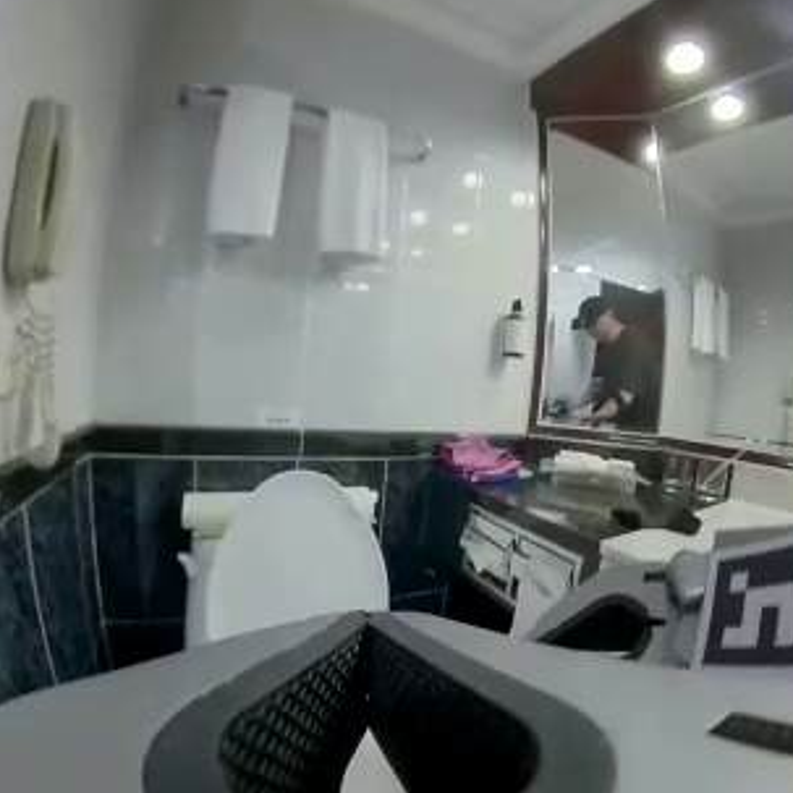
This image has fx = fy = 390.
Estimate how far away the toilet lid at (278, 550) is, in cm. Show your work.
Actual size ≈ 30.3 cm
Endpoints: (212, 562), (372, 535)
Size in the image = √((372 − 212)² + (562 − 535)²) = 162 px
Distance from the camera = focal length × actual size ÷ size in the image = 390 × 30.3 ÷ 162 = 72.9 cm
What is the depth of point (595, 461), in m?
0.940
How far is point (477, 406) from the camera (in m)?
1.090
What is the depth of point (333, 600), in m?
0.732
